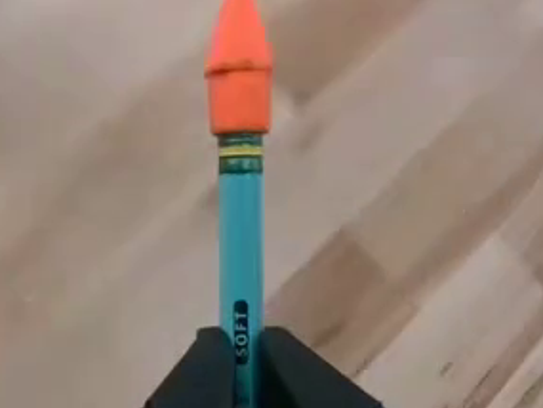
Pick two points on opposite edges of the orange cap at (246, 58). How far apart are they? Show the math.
True size ≈ 1.0 cm
Endpoints: (208, 58), (273, 58)
Apparent size = 273 - 208 = 65 px
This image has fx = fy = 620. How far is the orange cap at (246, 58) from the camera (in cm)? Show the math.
Distance = focal length × true size / apparent size = 620 × 1.0 / 65 = 9.5 cm
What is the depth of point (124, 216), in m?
0.225
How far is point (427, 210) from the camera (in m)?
0.252
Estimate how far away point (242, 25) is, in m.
0.099
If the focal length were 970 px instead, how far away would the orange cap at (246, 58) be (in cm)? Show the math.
Distance = focal length × true size / apparent size = 970 × 1.0 / 65 = 14.9 cm
